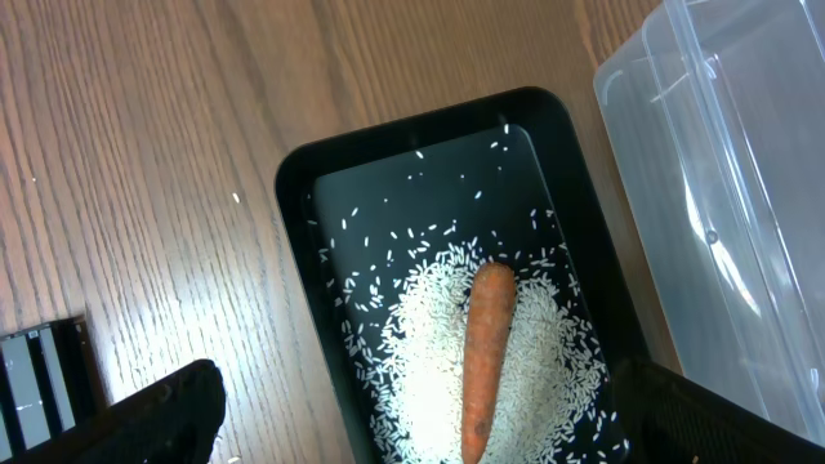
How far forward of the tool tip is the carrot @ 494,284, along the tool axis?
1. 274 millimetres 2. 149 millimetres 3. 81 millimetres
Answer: 2
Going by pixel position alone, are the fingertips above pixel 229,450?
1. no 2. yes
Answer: 2
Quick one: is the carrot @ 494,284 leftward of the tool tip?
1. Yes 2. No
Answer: 2
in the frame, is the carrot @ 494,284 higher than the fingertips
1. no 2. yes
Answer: 2
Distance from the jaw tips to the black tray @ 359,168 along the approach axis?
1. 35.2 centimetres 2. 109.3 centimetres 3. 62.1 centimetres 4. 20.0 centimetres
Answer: 4
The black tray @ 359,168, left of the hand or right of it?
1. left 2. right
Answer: 1
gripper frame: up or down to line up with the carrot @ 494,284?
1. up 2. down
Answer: 2
